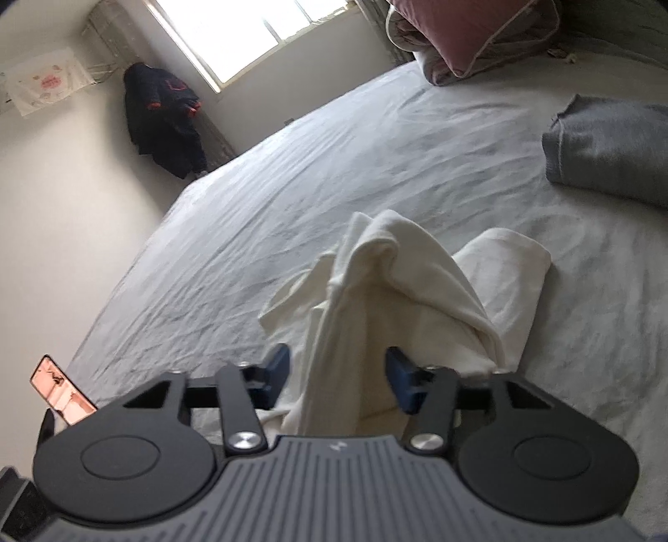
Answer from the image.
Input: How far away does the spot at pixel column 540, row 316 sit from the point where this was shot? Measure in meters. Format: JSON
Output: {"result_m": 0.184}
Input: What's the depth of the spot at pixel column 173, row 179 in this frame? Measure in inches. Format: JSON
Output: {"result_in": 87.4}
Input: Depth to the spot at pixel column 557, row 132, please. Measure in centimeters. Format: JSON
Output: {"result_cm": 22.5}
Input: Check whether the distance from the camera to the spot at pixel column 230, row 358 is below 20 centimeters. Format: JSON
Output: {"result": false}
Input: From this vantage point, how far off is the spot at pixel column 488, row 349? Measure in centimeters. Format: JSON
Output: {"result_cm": 14.2}
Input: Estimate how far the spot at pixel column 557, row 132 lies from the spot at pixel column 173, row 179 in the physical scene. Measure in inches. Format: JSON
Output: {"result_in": 103.6}
